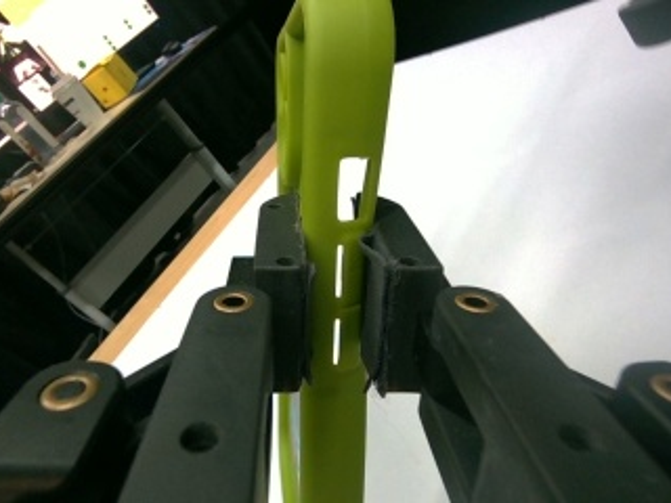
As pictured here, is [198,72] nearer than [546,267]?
No

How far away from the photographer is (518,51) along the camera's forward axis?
0.439 meters

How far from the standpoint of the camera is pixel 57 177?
40.29 inches

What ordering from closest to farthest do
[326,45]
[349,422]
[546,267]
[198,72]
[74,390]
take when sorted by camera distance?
[74,390]
[326,45]
[349,422]
[546,267]
[198,72]

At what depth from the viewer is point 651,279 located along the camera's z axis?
0.741ft

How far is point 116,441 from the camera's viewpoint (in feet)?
0.197

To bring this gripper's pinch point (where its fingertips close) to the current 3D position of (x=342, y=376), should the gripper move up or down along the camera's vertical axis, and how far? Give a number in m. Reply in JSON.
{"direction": "down", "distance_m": 0.026}

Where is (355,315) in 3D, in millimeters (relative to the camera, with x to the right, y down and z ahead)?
(4, 14, 100)

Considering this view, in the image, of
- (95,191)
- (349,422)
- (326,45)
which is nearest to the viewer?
(326,45)

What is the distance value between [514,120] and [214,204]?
208.7 cm

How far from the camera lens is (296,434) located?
0.386 feet

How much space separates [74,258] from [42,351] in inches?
13.55

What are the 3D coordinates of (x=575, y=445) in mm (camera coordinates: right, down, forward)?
(28, 23, 56)

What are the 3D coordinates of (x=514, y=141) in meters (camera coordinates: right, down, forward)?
(0.132, -0.082, 0.350)

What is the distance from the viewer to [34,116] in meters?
1.296

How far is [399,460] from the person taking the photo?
0.222 m

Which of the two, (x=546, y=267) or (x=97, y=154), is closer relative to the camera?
(x=546, y=267)

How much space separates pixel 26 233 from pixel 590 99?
165.2 centimetres

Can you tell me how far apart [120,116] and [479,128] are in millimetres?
1032

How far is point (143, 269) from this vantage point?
2.022m

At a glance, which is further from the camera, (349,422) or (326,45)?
(349,422)

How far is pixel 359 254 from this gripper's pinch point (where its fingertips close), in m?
0.015

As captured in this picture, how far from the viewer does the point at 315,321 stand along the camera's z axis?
98 millimetres

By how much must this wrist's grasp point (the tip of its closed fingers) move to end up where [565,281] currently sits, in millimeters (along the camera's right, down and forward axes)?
(119, 14, 135)

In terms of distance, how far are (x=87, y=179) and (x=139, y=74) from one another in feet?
1.539

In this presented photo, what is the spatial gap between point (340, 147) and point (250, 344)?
0.043 m

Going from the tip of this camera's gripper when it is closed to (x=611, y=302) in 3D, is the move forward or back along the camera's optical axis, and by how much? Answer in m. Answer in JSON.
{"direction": "forward", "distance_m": 0.115}
